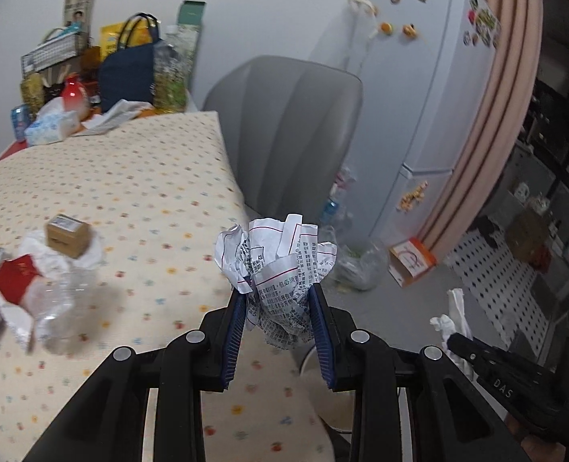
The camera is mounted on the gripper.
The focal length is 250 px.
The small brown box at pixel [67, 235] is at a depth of 170mm.
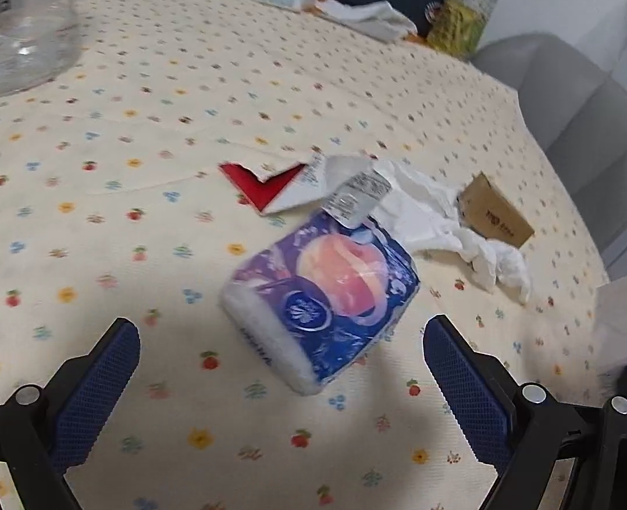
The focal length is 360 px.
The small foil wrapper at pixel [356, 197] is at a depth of 159mm.
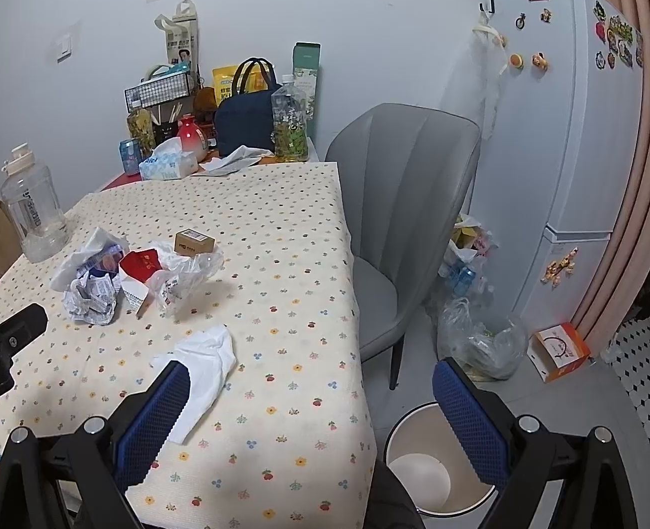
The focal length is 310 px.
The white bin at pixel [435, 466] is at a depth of 616mm.
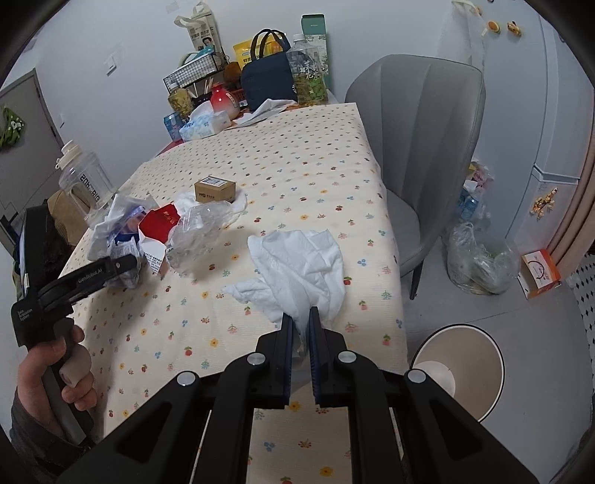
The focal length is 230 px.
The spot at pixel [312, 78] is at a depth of 474mm.
